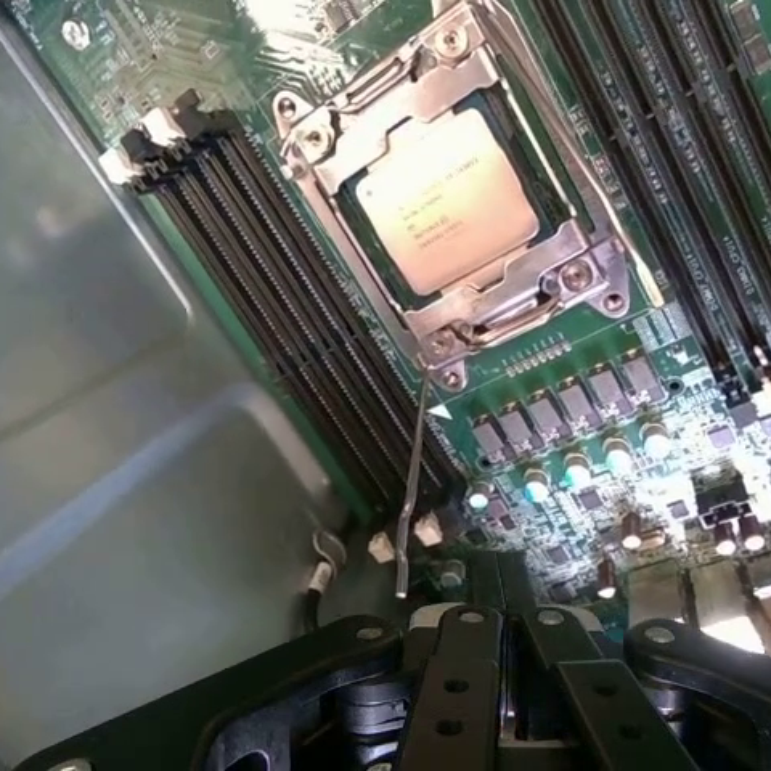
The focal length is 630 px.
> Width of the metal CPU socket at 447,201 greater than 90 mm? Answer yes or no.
No
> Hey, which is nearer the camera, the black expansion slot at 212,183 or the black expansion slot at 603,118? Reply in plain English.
The closer one is the black expansion slot at 603,118.
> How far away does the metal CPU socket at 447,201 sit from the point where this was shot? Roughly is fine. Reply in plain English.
It's 174 mm away.
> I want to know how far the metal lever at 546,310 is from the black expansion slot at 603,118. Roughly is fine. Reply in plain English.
roughly 53 mm
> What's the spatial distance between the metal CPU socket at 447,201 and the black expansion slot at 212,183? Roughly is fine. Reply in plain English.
It's about 77 mm.
